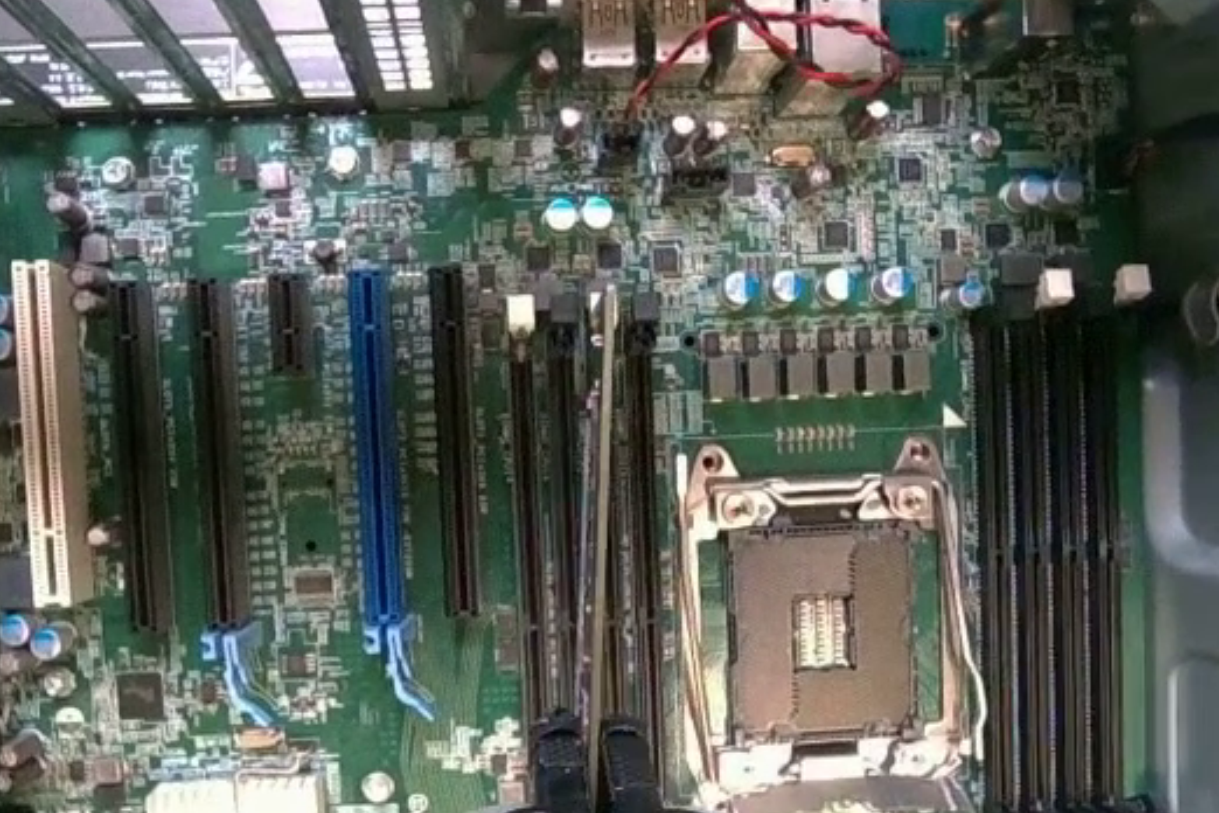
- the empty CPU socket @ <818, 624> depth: 0.248 m.
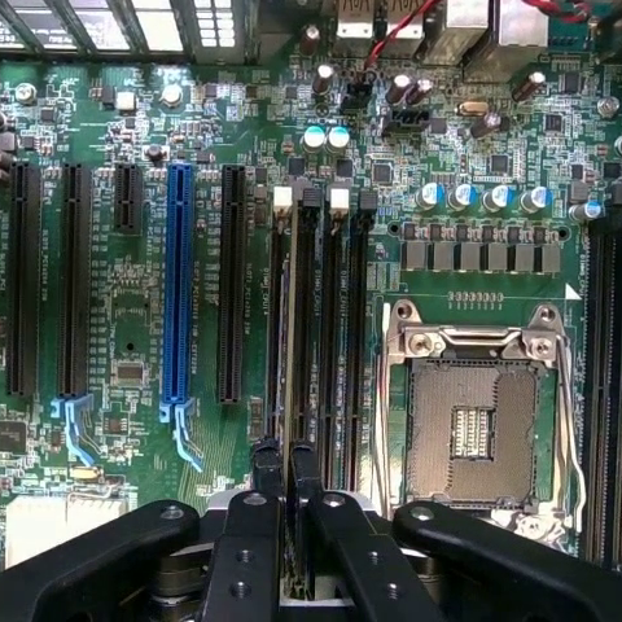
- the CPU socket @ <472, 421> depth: 0.199 m.
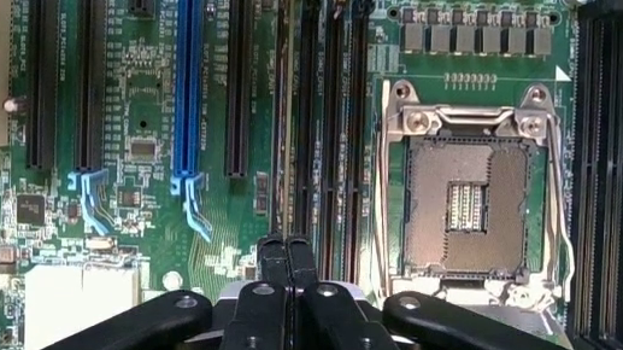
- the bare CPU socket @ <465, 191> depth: 0.196 m.
